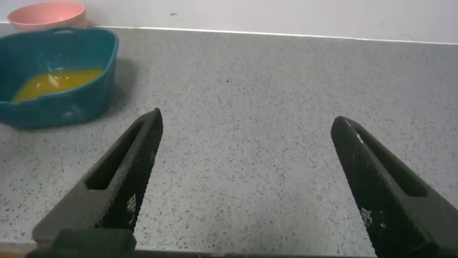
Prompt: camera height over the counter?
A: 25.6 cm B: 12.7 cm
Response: A

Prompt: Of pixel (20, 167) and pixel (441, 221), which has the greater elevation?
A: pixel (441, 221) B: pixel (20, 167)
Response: A

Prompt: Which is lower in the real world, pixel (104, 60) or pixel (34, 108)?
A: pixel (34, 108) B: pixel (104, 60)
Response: B

